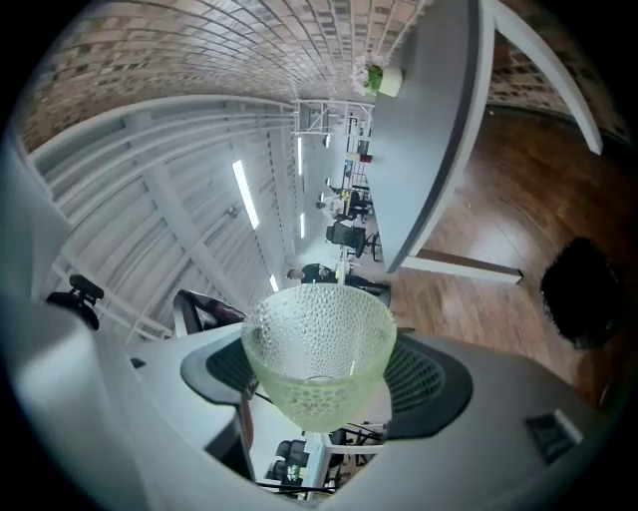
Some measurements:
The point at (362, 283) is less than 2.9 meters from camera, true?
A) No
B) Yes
B
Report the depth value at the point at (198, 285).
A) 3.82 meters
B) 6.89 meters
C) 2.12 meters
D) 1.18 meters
C
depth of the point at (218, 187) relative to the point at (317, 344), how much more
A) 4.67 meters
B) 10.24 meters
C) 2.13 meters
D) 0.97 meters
C
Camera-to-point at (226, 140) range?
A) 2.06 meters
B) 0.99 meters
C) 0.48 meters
A
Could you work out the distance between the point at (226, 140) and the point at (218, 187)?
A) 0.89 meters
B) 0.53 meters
A
